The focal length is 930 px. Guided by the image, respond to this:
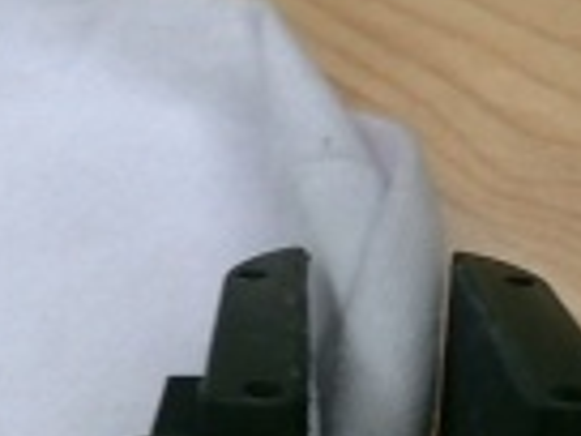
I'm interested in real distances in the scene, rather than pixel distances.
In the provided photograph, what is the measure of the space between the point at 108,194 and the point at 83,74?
26 millimetres

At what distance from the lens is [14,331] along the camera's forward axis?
121 mm

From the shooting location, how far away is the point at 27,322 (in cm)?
12.2

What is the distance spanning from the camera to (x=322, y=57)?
0.528 feet

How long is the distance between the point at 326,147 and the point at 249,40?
0.107ft

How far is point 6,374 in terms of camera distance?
0.117 metres

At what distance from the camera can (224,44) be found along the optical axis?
146mm

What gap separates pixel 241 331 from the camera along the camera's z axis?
0.275 ft

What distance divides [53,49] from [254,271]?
7.6cm

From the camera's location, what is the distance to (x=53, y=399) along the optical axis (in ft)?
0.372

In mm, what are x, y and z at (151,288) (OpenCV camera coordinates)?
(-18, 9, 122)

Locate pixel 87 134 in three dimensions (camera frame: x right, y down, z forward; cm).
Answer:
(-3.1, -1.2, 14.3)

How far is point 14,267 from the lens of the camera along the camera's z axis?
12.9 centimetres

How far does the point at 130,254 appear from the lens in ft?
0.415

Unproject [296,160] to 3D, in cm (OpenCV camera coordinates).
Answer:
(0.1, -0.7, 12.1)
